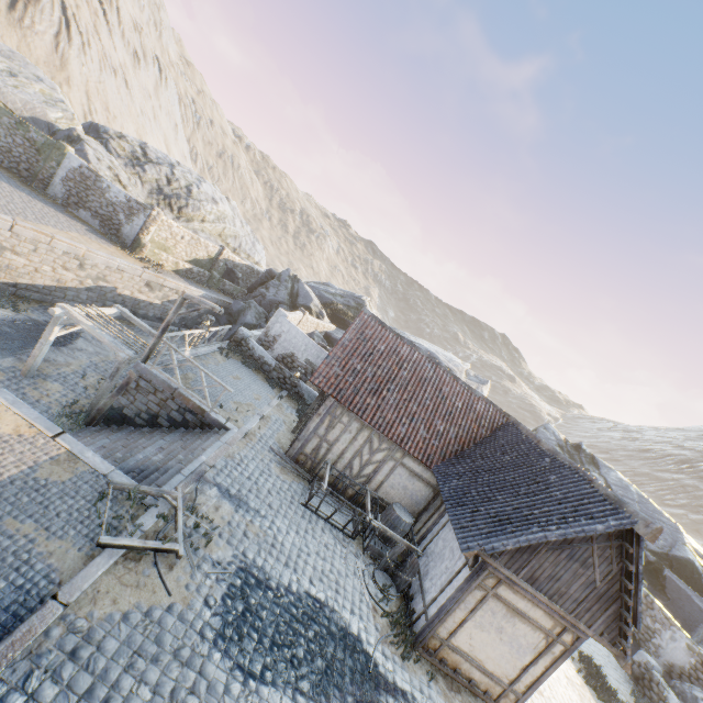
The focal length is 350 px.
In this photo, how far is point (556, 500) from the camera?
9.05 meters

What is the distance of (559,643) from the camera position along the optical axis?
8562mm

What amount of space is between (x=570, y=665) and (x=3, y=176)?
117 feet

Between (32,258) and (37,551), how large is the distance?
1653 cm

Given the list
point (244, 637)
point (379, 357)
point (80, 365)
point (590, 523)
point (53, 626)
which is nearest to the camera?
point (53, 626)

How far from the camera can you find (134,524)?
7.00 meters

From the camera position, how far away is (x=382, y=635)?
8.57 m

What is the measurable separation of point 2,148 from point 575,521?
33065 mm

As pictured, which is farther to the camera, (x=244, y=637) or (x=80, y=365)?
(x=80, y=365)

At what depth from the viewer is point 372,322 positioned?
48.3ft

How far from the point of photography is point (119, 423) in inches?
496

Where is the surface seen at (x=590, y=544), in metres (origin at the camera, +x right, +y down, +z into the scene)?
(5.60, 4.52, 8.24)

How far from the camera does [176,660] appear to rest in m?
5.54

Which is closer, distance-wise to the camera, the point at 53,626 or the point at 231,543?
the point at 53,626

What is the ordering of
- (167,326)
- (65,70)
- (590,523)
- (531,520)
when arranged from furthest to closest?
(65,70), (167,326), (531,520), (590,523)

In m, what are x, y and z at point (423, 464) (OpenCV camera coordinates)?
(2.56, 4.00, 12.49)

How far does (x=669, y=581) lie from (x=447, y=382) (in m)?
17.4

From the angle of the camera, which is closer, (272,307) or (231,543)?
(231,543)

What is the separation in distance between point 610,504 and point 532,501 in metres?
1.69

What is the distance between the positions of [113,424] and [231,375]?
4.86m

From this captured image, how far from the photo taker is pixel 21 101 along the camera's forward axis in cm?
2284

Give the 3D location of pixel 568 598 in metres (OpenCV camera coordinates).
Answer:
(5.23, 5.95, 8.48)

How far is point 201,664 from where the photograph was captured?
225 inches
